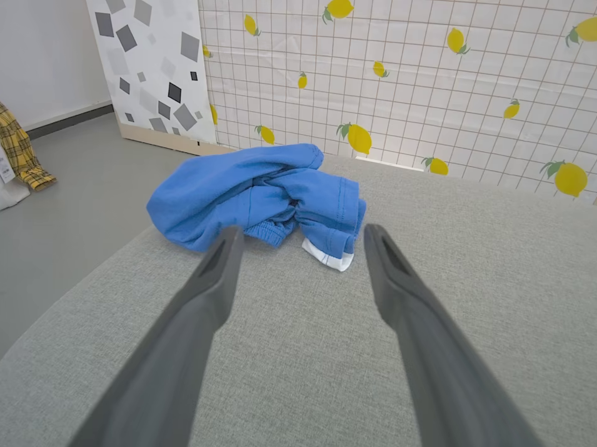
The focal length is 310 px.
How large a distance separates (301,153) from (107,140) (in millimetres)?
1510

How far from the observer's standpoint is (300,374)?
0.714 ft

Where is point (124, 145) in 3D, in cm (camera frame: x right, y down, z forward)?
(-83.6, -37.9, 141.6)

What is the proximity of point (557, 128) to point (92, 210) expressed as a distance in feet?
4.603

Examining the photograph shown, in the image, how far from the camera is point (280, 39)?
2.957ft

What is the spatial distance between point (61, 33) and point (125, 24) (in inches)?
25.68

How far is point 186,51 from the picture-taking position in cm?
103.6

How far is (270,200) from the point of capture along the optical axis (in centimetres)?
30.1

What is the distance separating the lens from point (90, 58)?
156.5 cm

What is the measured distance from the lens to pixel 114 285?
11.48 inches

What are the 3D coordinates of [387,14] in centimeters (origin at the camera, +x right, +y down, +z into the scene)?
(23.0, -54.5, 76.9)

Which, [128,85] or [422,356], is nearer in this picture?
[422,356]

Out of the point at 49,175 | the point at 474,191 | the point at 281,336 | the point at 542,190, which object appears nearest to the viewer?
the point at 281,336

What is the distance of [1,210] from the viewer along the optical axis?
99.0 cm

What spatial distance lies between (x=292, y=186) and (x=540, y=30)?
0.785 metres

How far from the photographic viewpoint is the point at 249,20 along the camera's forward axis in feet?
2.960

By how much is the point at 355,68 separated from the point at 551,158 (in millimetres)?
587

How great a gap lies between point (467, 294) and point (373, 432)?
0.144m

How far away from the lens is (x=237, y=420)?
0.648 feet

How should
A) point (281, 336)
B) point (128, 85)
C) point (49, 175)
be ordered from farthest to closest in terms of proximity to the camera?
point (128, 85)
point (49, 175)
point (281, 336)

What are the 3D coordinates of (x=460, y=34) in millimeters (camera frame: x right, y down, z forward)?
(401, -471, 737)

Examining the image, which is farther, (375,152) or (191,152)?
(191,152)
